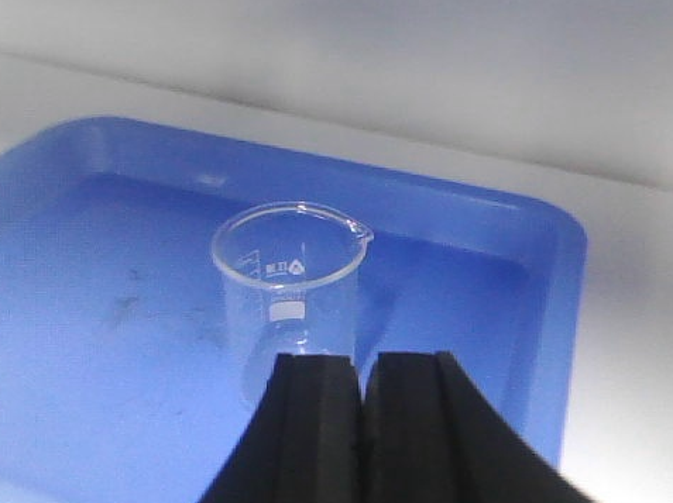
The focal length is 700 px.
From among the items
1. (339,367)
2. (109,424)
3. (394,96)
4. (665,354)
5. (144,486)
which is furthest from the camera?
(394,96)

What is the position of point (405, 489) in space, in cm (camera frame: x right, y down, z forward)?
(0.8, 2.8, 8.4)

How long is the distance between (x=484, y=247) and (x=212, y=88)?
290mm

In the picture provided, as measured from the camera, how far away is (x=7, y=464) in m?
0.27

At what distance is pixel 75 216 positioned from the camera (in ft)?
1.37

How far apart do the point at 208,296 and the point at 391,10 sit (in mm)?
249

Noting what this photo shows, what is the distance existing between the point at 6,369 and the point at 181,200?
6.19 inches

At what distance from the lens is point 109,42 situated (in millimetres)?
591

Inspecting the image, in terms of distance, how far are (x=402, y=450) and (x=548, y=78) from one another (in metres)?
0.42

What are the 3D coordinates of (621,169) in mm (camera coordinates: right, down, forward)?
(196, -56, 473)

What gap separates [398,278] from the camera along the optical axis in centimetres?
37.9

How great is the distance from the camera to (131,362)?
0.32 metres

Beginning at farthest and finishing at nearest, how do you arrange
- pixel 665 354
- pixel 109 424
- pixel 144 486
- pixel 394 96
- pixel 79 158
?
pixel 394 96 → pixel 79 158 → pixel 665 354 → pixel 109 424 → pixel 144 486

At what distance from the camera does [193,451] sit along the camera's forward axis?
0.919 feet

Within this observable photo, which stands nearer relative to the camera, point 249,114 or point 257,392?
point 257,392

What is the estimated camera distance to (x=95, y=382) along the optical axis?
1.016ft

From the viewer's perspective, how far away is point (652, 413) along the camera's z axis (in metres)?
0.31

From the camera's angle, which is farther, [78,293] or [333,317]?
[78,293]

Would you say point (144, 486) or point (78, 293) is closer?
point (144, 486)

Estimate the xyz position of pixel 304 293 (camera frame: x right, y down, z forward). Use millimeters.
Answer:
(-12, 16, 265)

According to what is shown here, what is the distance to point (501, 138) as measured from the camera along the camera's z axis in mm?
496

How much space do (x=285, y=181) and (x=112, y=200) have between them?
107 mm

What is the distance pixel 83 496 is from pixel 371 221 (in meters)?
0.22
